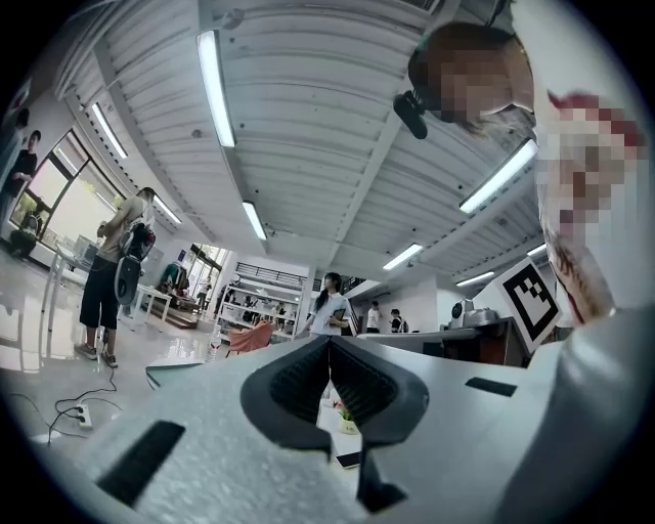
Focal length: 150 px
Give the depth of the spot at (299, 273) relative to the camera. In feet, please.
roughly 19 feet
Give the depth of the spot at (400, 133) relative to the camera. In feet, please.
roughly 4 feet
Give the depth of the spot at (222, 262) relative to the camera. In feet, please.
roughly 18 feet
